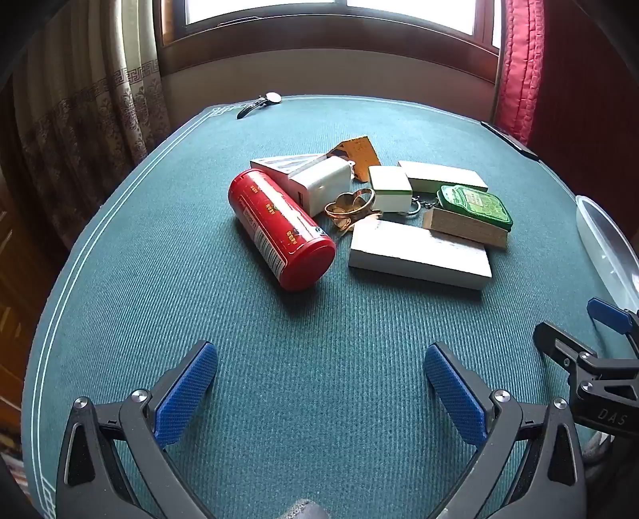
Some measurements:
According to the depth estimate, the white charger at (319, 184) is 15.2 cm from the camera.
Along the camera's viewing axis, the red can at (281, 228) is 12.0 cm out.
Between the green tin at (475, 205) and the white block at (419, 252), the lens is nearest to the white block.
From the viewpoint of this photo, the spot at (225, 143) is 26.7 cm away.
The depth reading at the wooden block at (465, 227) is 13.4 cm.
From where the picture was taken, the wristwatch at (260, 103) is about 35.6 cm away.
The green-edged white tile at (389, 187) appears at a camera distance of 15.8 cm.
